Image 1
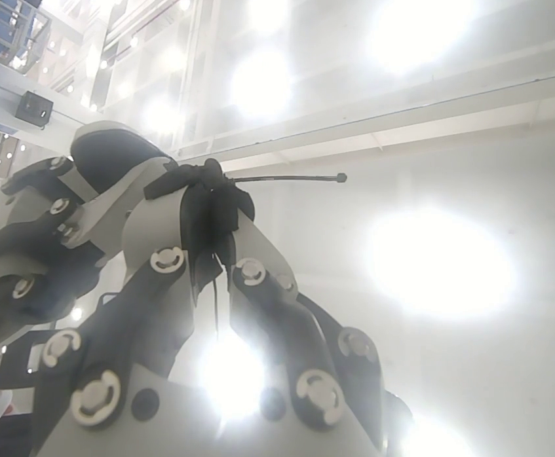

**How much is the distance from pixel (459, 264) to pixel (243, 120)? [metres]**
5.07

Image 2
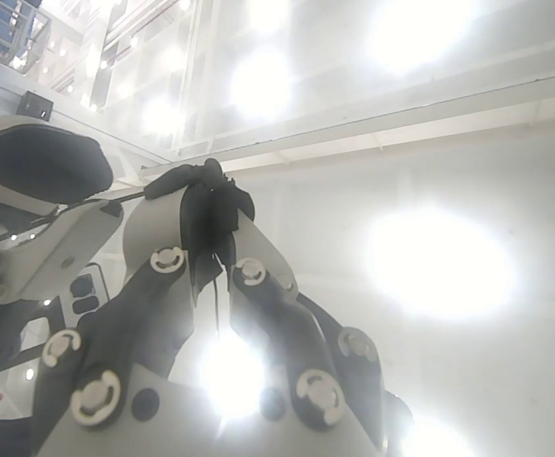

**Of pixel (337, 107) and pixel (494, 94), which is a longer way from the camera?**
pixel (337, 107)

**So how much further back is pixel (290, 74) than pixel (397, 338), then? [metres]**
1.02

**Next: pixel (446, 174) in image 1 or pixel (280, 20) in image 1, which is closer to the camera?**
pixel (446, 174) in image 1

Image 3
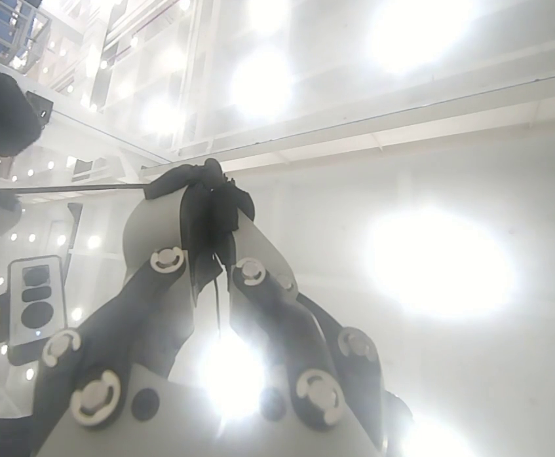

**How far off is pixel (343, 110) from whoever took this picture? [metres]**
5.66

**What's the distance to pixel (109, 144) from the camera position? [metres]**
6.98

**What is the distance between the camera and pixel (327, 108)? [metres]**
5.83

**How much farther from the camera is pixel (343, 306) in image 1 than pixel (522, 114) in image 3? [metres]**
1.19

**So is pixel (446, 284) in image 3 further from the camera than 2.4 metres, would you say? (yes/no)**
Yes.

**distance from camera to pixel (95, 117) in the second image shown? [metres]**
6.58

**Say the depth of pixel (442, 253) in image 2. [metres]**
5.22

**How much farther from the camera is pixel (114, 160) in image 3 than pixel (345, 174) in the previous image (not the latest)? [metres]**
1.44

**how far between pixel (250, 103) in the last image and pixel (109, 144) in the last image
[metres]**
3.97

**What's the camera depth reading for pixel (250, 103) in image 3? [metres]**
6.91

